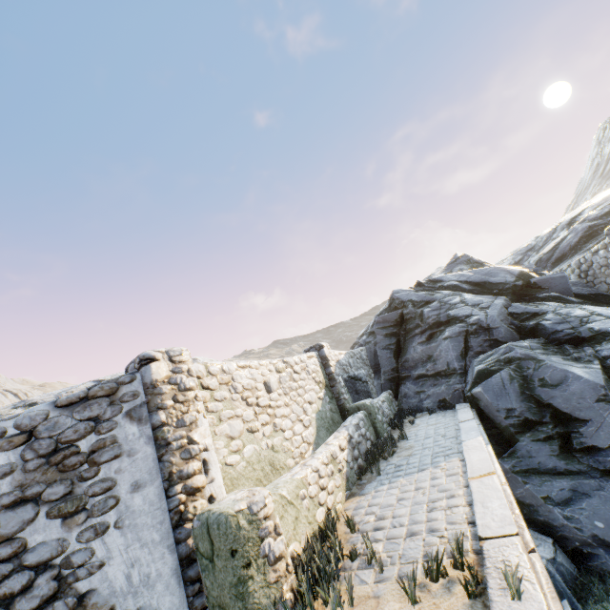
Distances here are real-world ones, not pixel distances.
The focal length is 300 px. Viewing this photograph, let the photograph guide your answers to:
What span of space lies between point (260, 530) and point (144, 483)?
1531 millimetres

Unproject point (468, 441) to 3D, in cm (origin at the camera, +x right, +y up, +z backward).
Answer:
(304, -255, -568)

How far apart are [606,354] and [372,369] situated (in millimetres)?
8341

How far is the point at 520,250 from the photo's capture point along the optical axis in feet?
66.1

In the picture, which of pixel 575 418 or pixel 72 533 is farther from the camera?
pixel 575 418

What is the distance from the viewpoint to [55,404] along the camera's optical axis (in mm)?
3758

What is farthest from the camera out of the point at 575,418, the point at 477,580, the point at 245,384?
the point at 575,418

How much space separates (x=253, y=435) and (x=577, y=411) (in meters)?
7.14

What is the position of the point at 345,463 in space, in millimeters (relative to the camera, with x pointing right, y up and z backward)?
(804, -3148, -6051)

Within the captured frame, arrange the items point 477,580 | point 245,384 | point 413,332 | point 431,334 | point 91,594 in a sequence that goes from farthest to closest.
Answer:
point 413,332 → point 431,334 → point 245,384 → point 91,594 → point 477,580

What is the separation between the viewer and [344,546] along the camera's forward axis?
13.0 ft

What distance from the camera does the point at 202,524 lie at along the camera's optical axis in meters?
3.18

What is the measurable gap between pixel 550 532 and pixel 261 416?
688 centimetres

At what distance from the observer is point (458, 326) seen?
382 inches

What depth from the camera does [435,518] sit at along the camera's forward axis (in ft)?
12.6

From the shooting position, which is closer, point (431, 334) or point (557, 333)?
point (557, 333)

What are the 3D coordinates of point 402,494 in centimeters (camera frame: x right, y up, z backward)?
(155, -301, -485)

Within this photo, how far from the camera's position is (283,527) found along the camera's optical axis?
12.2ft

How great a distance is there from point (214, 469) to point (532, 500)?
7.08 m

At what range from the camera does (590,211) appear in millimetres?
17188

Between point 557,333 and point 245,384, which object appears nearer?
point 245,384

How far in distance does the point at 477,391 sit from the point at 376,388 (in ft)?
19.6

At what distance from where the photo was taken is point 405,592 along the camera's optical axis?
8.88 feet
